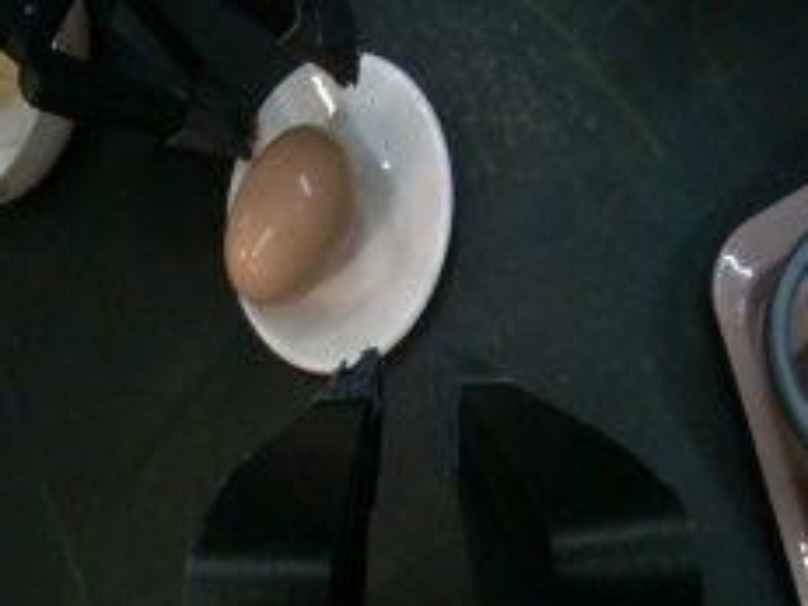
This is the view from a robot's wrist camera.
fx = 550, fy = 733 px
The real-world width of the egg at pixel (292, 218) is close to 1.7 in.
